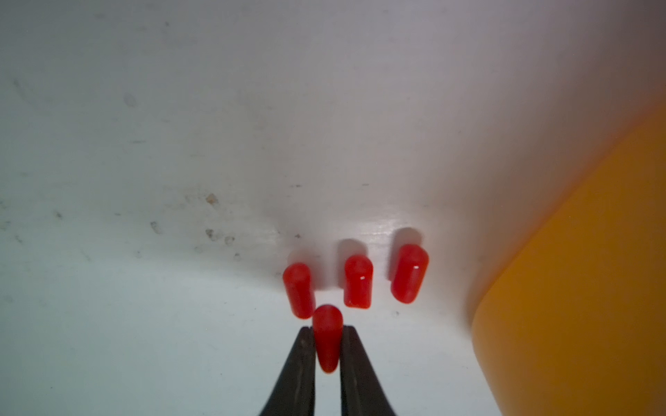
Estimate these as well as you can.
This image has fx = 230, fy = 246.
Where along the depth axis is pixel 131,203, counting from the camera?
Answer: 8.8 centimeters.
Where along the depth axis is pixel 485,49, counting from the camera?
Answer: 6.7 centimeters.
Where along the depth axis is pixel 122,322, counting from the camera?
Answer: 11.5 centimeters.
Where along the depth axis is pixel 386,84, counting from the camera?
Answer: 7.1 centimeters.
